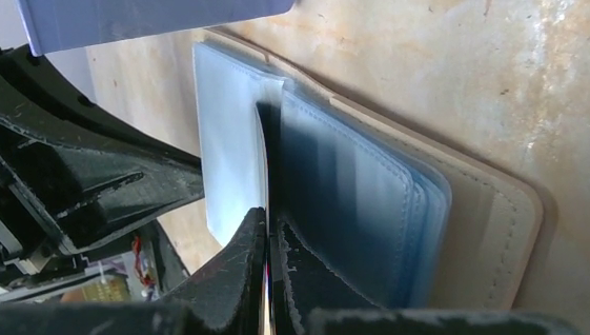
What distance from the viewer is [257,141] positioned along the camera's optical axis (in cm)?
16.2

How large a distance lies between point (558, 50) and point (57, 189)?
0.717ft

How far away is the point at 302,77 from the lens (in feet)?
0.46

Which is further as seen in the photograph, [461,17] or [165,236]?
[165,236]

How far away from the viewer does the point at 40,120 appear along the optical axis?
0.673 ft

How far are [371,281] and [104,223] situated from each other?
0.16 m

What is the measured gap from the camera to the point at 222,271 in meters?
0.09

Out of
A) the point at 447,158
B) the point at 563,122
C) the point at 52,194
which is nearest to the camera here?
the point at 563,122

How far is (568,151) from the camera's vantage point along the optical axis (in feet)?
0.24

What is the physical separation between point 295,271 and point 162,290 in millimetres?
433

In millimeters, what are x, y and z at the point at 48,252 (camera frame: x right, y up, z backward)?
(-127, -44, -231)

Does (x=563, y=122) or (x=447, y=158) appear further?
(x=447, y=158)

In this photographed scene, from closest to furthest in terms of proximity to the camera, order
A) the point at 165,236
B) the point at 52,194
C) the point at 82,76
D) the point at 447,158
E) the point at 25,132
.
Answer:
the point at 447,158, the point at 25,132, the point at 52,194, the point at 165,236, the point at 82,76

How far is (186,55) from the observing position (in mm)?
241

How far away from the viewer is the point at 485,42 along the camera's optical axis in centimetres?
8.3

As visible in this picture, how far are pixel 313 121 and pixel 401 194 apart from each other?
0.04 m

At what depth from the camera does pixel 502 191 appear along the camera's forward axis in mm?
86

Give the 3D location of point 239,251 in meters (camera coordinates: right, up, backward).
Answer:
(-0.013, -0.019, -0.103)

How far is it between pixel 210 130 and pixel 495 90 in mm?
131

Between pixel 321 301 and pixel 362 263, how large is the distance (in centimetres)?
5.1

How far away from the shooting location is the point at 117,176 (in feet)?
0.72

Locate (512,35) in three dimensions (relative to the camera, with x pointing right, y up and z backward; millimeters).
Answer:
(37, 23, -78)
